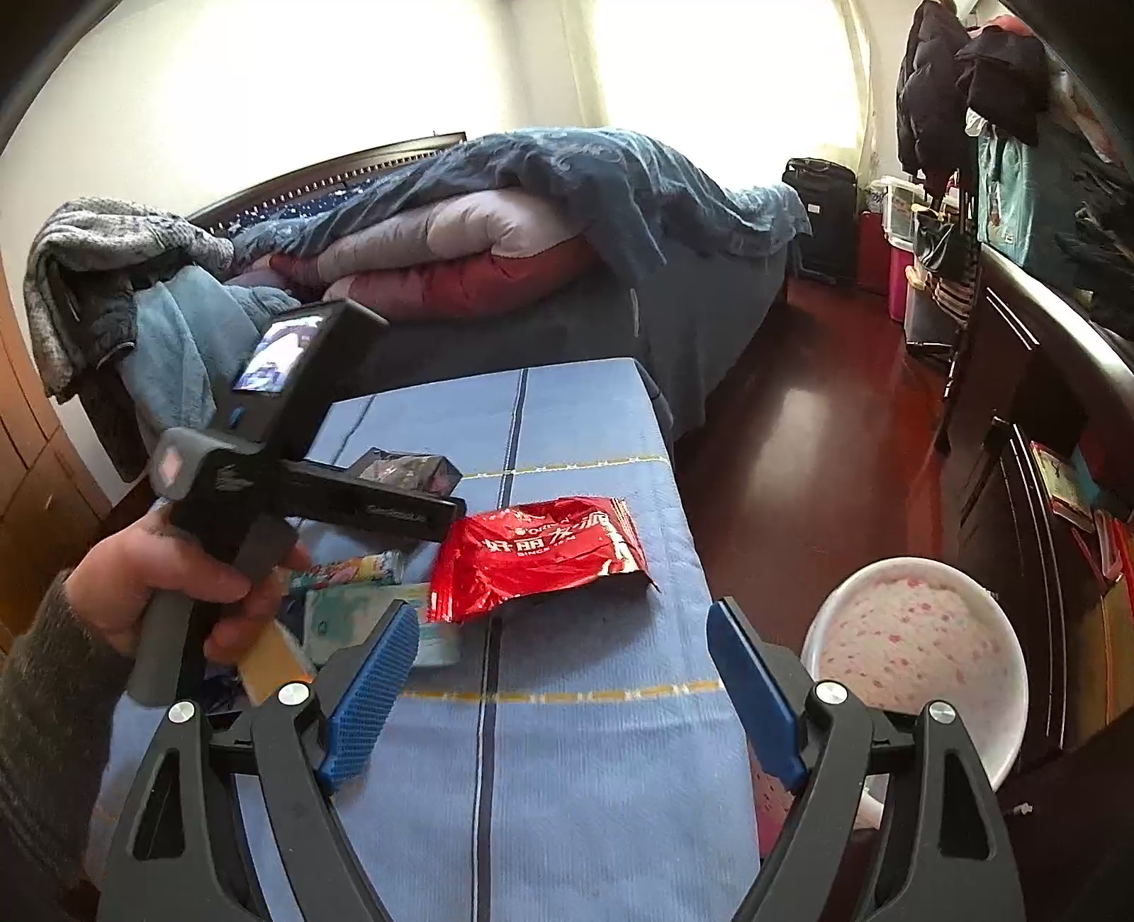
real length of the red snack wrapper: 0.105 meters
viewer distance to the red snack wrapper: 0.209 meters
